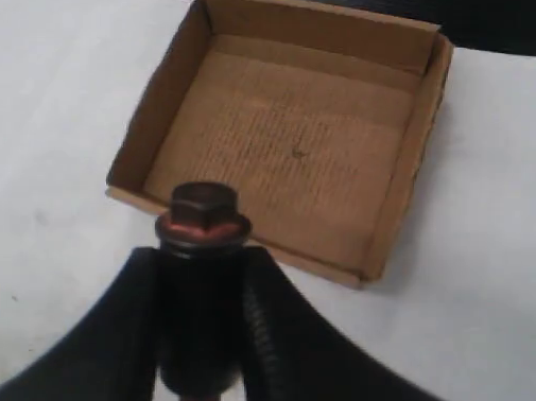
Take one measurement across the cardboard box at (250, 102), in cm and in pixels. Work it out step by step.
Real size ≈ 16.6 cm
Edges: (158, 68), (419, 165)
Apparent size = √((419 − 158)² + (165 − 68)²) = 278 px
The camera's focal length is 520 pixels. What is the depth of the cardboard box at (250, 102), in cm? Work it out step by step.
Depth = focal length × real size ÷ apparent size = 520 × 16.6 ÷ 278 = 31.1 cm
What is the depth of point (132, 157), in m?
0.33
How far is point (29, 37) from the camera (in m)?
0.42
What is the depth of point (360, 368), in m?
0.07
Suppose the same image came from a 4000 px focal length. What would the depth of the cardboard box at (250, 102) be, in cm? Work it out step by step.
Depth = focal length × real size ÷ apparent size = 4000 × 16.6 ÷ 278 = 238.8 cm
